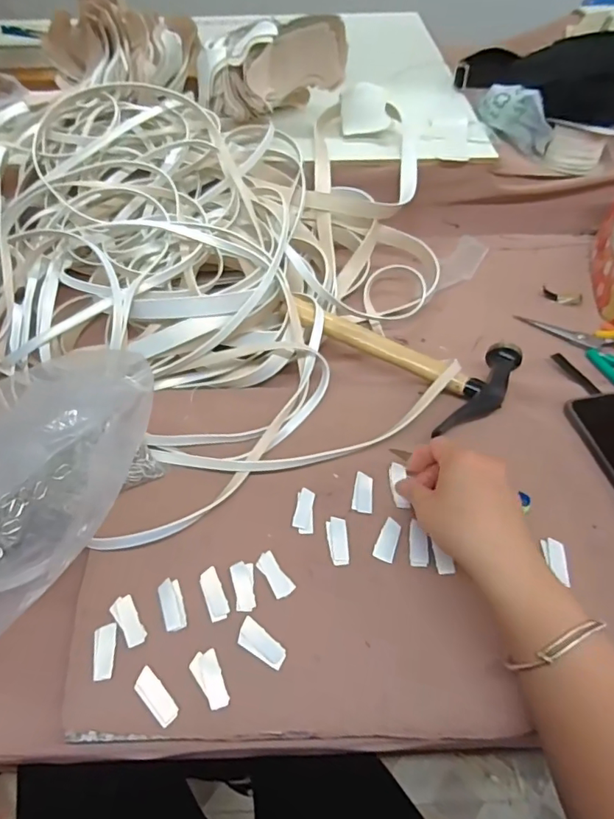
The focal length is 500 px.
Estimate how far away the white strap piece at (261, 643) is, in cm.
37.6
